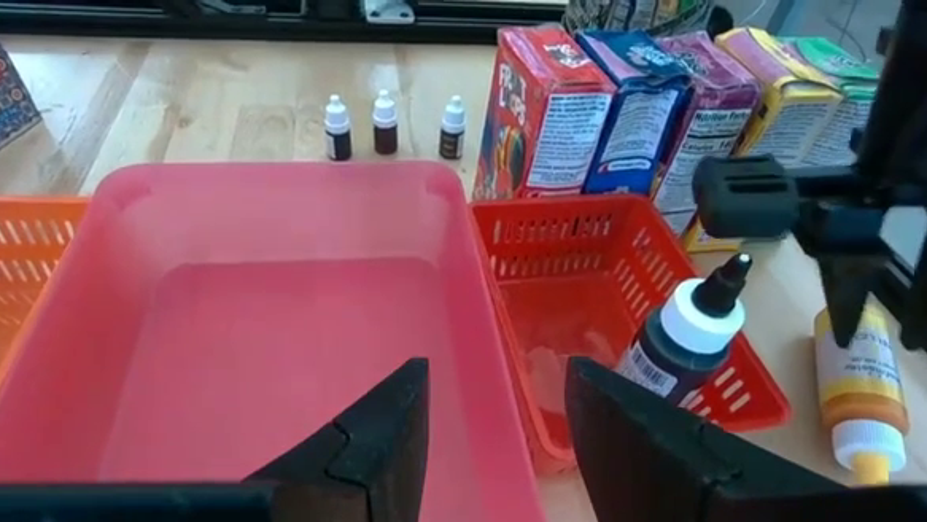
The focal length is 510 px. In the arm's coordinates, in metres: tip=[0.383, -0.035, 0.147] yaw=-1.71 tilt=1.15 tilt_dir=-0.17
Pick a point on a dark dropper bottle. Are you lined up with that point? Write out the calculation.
Dark dropper bottle: pixel (682, 344)
Spot straight below the gripper: below the image
Offset right in the image ≈ 0.085 m
Offset up in the image ≈ 0.063 m
Image right, in the arm's axes = (cos(yaw), sin(yaw)) = (cos(-1.71), sin(-1.71)) = (-0.139, -0.990)
Image up, in the arm's axes = (-sin(yaw), cos(yaw)) = (0.990, -0.139)
Move = offset right × image right + offset up × image up = 0.085 × (-0.139, -0.990) + 0.063 × (0.990, -0.139) = (0.051, -0.093) m
New position = tip + move = (0.383, -0.035) + (0.051, -0.093) = (0.434, -0.128) m
Length of the move = √(0.051² + (-0.093)²) = 0.106 m
Lined up (within 0.02 m)? 0.106 ≥ 0.02, so no
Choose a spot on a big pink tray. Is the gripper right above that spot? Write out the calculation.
Big pink tray: pixel (237, 366)
Spot straight below the gripper: below the image
Offset right in the image ≈ -0.114 m
Offset up in the image ≈ 0.099 m
Image right, in the arm's axes = (cos(yaw), sin(yaw)) = (cos(-1.71), sin(-1.71)) = (-0.139, -0.990)
Image up, in the arm's axes = (-sin(yaw), cos(yaw)) = (0.990, -0.139)
Move = offset right × image right + offset up × image up = -0.114 × (-0.139, -0.990) + 0.099 × (0.990, -0.139) = (0.114, 0.099) m
New position = tip + move = (0.383, -0.035) + (0.114, 0.099) = (0.497, 0.064) m
Length of the move = √(0.114² + 0.099²) = 0.151 m
Lined up (within 0.02 m)? 0.151 ≥ 0.02, so no
